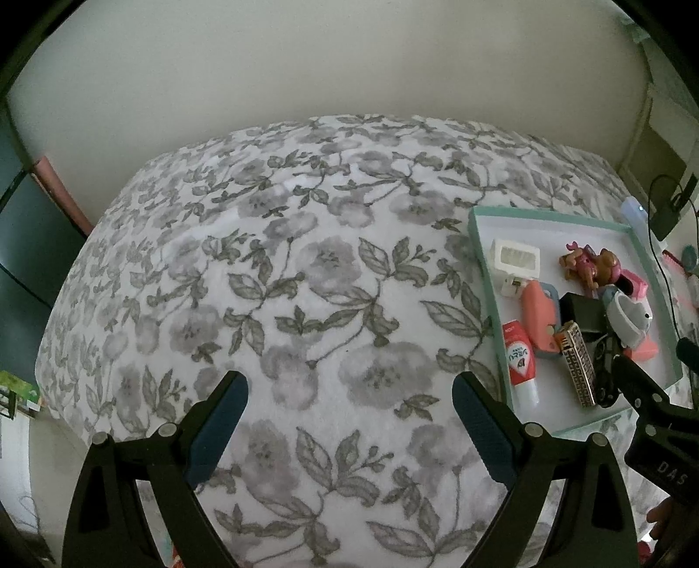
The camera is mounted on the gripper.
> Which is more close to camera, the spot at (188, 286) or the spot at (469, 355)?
The spot at (469, 355).
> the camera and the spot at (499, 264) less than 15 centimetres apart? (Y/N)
N.
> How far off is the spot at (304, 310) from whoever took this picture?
About 25.6 centimetres.
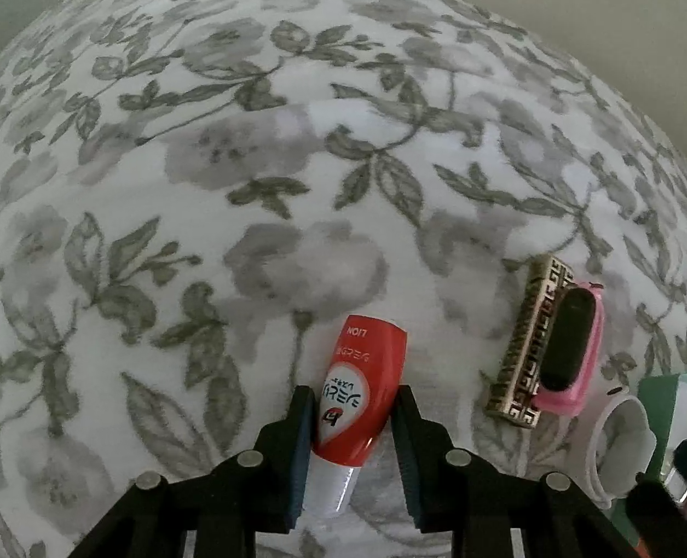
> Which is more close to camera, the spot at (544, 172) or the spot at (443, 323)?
The spot at (443, 323).
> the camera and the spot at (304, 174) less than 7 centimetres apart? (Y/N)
N.
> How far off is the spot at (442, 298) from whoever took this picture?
About 14.3 centimetres.
